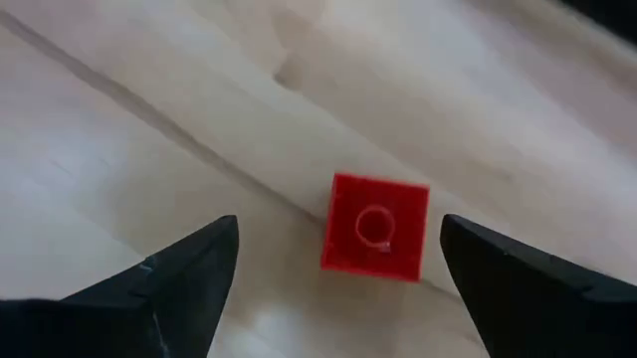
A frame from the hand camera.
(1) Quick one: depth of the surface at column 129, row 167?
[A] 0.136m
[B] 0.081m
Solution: [A] 0.136m
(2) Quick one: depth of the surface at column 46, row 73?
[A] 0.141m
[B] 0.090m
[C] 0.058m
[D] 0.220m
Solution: [A] 0.141m
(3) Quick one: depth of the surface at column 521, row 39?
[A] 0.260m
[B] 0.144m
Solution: [B] 0.144m
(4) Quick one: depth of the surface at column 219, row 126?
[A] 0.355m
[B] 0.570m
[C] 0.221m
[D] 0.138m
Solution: [D] 0.138m
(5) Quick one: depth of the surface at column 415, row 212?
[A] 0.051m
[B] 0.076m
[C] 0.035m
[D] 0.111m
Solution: [D] 0.111m
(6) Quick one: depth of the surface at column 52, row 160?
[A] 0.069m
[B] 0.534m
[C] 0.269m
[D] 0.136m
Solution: [D] 0.136m
